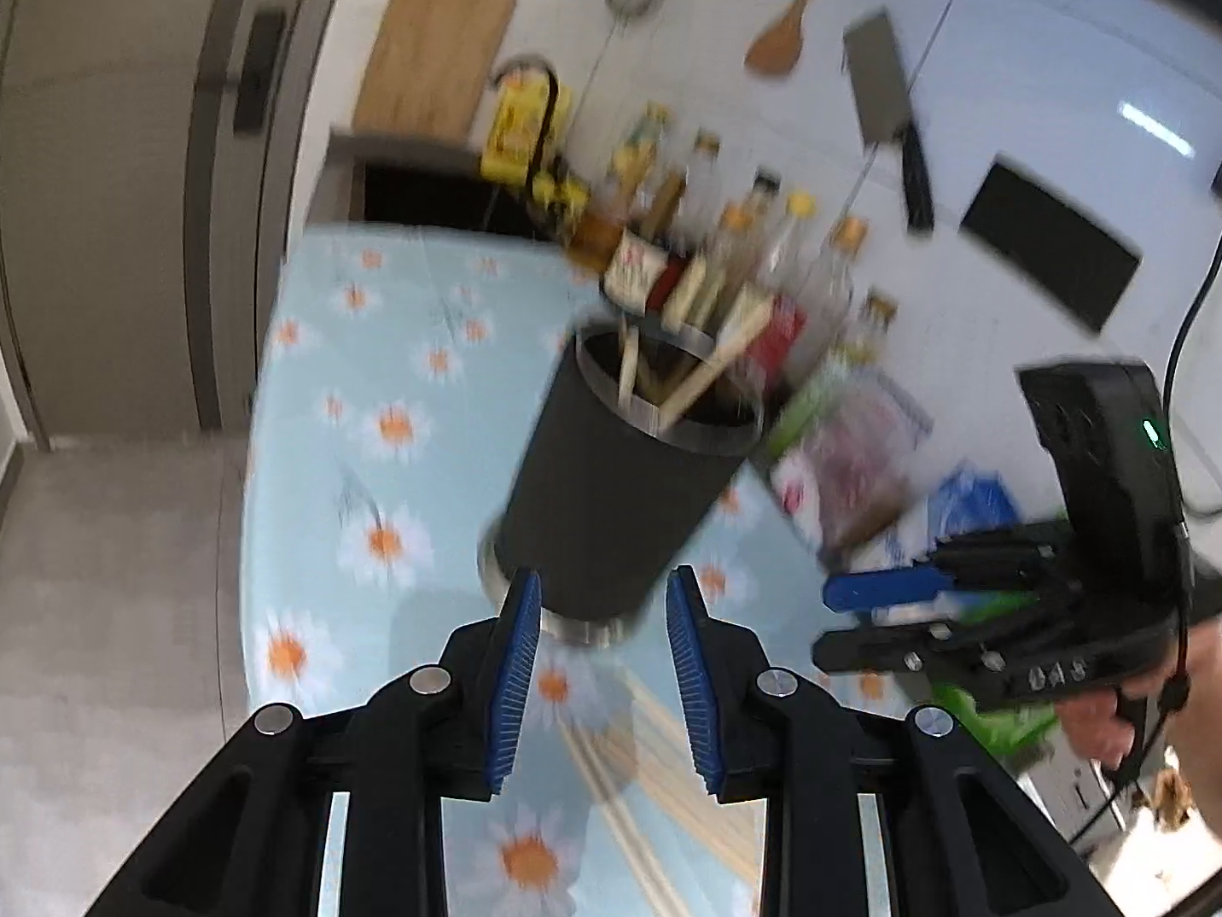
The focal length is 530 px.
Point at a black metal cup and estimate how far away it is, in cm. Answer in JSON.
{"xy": [611, 494], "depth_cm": 23.1}
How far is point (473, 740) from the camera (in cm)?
7.0
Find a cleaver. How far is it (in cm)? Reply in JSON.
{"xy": [871, 48], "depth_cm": 41.0}
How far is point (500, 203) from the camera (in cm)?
100.3
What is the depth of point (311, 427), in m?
0.34
